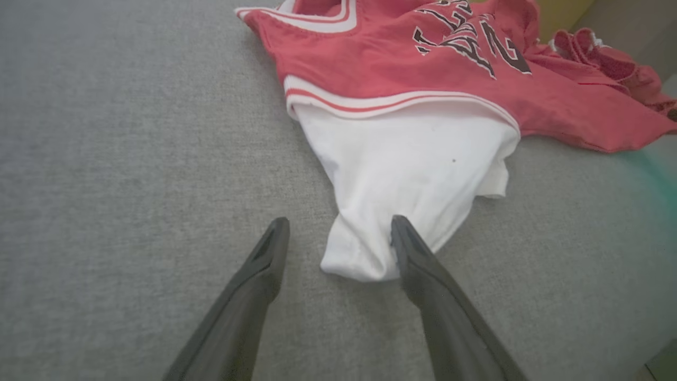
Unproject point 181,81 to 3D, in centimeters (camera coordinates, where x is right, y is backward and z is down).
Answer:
(-8.1, -13.4, -5.6)

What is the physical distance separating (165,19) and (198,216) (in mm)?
152

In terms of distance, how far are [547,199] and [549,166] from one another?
35mm

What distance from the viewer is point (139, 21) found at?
0.519 ft

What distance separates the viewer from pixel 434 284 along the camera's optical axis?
71 mm

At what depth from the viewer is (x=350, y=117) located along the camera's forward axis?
134 millimetres

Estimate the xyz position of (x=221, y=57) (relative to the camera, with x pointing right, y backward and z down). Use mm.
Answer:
(-68, -153, -77)

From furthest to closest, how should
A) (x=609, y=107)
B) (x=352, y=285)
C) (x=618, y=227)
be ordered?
(x=609, y=107) → (x=618, y=227) → (x=352, y=285)

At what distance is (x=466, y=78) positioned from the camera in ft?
0.61

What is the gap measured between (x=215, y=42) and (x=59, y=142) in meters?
0.10

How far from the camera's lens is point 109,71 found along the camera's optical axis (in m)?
0.13

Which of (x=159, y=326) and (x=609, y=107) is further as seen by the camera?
(x=609, y=107)

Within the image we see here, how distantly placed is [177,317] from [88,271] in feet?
0.11

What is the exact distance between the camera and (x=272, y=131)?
128mm

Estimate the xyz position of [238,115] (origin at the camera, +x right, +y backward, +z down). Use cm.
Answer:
(-4.9, -13.0, -3.6)

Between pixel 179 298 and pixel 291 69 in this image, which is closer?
pixel 179 298

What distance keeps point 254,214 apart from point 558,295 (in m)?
0.16

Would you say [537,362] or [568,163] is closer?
[537,362]

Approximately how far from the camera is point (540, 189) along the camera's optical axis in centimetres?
16.4

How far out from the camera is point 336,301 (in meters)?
0.10

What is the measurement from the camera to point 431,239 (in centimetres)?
10.7

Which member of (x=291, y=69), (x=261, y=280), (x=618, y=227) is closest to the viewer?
(x=261, y=280)

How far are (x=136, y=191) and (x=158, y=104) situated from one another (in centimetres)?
4.9
